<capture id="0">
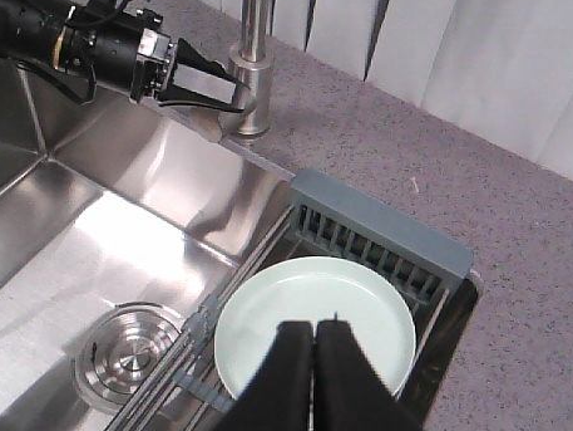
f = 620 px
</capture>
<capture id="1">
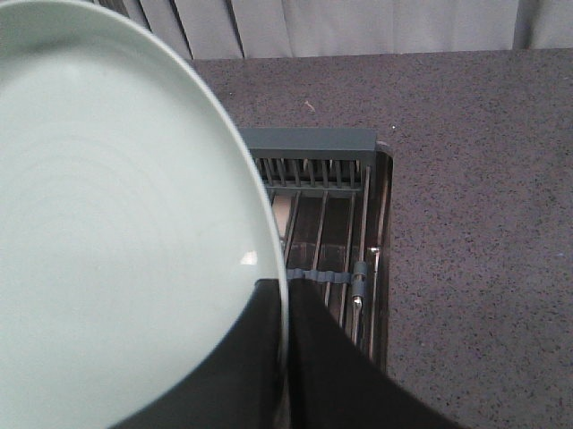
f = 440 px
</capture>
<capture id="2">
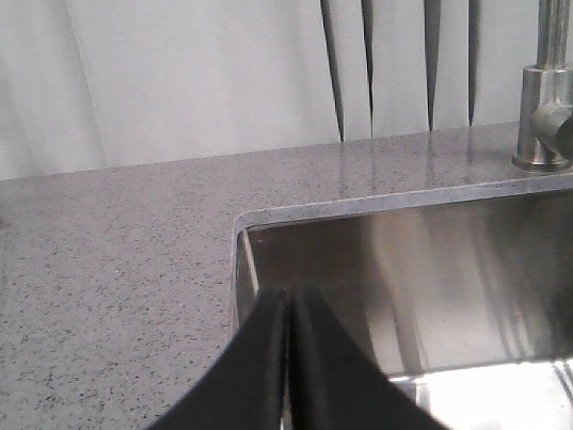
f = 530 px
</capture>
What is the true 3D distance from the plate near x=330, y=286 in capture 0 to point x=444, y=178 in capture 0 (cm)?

16.7 centimetres

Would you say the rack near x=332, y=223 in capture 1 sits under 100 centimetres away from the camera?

Yep

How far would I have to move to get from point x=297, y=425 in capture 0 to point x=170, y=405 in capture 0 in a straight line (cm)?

48.3 centimetres

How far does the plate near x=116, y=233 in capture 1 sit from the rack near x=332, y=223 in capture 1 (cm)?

32.8 centimetres

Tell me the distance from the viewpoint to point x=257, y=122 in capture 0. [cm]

63.8 centimetres

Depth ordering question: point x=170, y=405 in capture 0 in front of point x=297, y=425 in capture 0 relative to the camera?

Nope

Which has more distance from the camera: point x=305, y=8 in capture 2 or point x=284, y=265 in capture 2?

Point x=305, y=8 in capture 2

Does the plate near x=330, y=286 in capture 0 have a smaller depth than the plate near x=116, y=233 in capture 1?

Nope

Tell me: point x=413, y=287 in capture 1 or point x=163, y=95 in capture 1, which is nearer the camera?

Point x=163, y=95 in capture 1

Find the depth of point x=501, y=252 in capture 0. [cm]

59.0 centimetres

